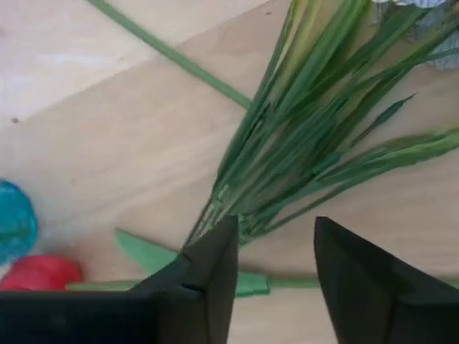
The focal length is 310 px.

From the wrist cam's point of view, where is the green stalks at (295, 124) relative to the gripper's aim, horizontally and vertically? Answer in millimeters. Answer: Right 10 mm and up 28 mm.
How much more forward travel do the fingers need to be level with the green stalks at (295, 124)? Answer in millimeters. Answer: 40 mm.
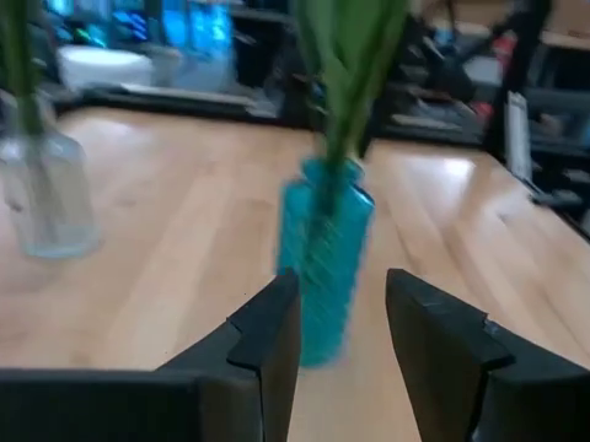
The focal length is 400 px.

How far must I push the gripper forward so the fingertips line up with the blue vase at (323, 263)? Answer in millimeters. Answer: 103 mm.
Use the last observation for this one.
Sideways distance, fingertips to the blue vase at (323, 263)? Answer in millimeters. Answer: Left 2 mm.
